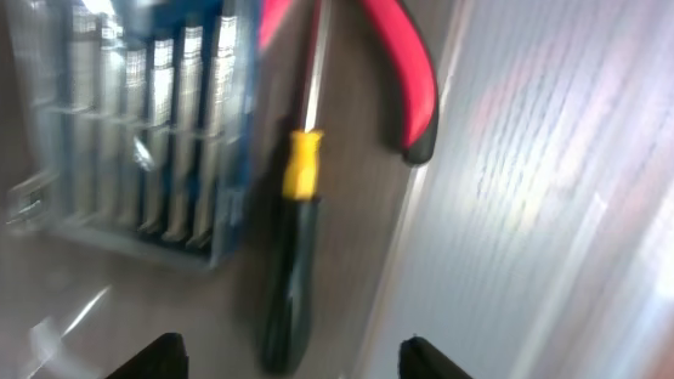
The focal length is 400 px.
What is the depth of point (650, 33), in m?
0.135
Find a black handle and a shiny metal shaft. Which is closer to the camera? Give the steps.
Black handle: pixel (285, 331), depth: about 16.8 cm
Shiny metal shaft: pixel (188, 94), depth: about 13.6 cm
Compare the depths: 13.6 < 16.8
Answer: shiny metal shaft
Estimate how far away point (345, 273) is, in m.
0.170
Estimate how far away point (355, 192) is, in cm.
15.9
